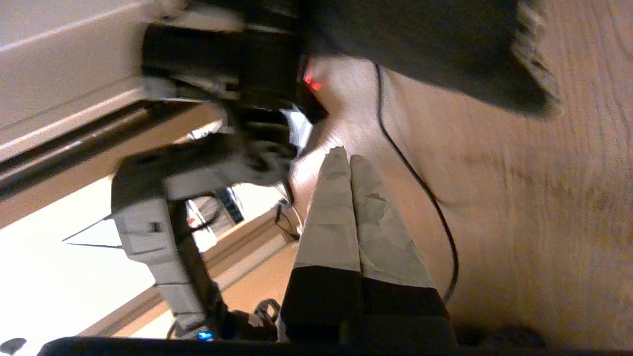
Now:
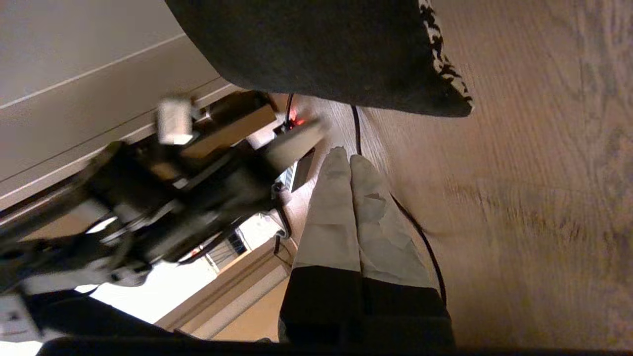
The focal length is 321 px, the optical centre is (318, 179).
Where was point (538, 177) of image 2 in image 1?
[571, 145]
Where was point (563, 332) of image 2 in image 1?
[569, 302]
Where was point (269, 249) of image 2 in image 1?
[269, 218]
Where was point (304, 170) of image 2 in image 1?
[315, 136]
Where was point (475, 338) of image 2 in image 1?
[477, 307]
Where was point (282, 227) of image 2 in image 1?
[284, 196]
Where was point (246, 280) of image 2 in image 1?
[246, 246]
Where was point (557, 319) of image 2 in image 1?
[566, 289]
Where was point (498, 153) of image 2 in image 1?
[531, 119]
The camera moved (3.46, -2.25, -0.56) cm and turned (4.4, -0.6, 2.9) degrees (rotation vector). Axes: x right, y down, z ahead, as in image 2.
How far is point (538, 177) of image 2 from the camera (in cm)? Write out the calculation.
Same point in image 1: (571, 145)
Lens distortion: small
Without the rotation = (571, 145) rotated by (-4.4, 0.6, -2.9) degrees = (573, 157)
Disparity in x = 573 - 538 = 35 px
Pixels from centre = 573 - 318 = 255 px
Depth = (focal length × move right - pixels from centre × move ahead) / disparity = (321 × 3.46 - 255 × (-0.56)) / 35 = (1110.66 - (-142.8)) / 35 = 1253.46 / 35 = 35.8 cm
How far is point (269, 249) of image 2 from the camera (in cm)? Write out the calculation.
Same point in image 1: (269, 218)
Lens distortion: small
Without the rotation = (269, 218) rotated by (-4.4, 0.6, -2.9) degrees = (275, 246)
Disparity in x = 275 - 269 = 6 px, too small to triangulate
Depth ≈ 160.2 cm
